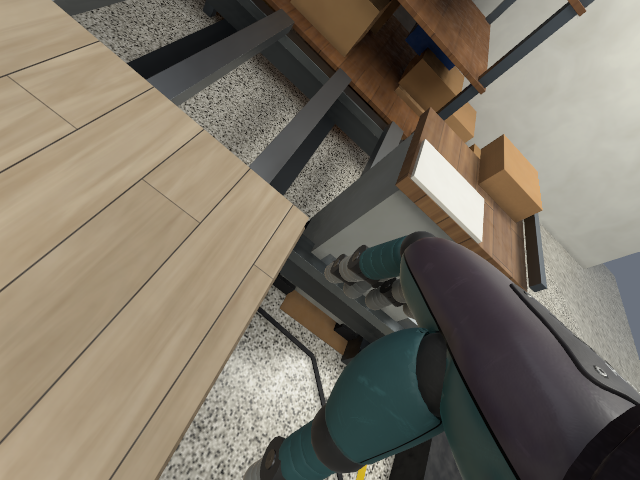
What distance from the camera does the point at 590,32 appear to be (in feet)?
9.415

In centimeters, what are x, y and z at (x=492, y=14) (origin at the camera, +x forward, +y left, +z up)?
(279.3, -139.9, 182.9)

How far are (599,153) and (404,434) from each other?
4453 mm

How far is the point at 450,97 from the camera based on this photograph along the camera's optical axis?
2.363 m

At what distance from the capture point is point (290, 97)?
233.4 centimetres

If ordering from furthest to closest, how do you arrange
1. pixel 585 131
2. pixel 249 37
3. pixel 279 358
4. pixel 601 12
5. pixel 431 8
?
pixel 585 131, pixel 601 12, pixel 431 8, pixel 249 37, pixel 279 358

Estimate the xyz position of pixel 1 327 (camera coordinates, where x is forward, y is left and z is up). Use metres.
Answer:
(0.475, 0.439, -0.121)

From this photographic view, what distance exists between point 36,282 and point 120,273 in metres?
0.111

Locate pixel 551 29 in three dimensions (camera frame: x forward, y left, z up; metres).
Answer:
(1.652, -1.110, 1.010)

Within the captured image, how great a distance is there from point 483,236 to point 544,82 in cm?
302.2

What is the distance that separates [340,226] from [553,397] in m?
1.235

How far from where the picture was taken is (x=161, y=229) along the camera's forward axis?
66.3 cm

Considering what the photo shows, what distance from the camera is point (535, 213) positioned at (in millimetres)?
1236

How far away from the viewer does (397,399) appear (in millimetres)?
91

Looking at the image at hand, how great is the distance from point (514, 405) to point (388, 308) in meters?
1.448

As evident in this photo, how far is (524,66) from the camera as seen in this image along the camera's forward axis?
3185 millimetres

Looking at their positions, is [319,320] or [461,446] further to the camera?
[319,320]

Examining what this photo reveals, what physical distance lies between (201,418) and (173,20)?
6.888 feet

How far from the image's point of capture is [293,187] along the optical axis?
6.520 feet

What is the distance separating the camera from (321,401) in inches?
59.41

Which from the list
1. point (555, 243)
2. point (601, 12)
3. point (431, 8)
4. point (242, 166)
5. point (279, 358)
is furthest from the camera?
point (555, 243)

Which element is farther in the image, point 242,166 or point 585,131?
point 585,131
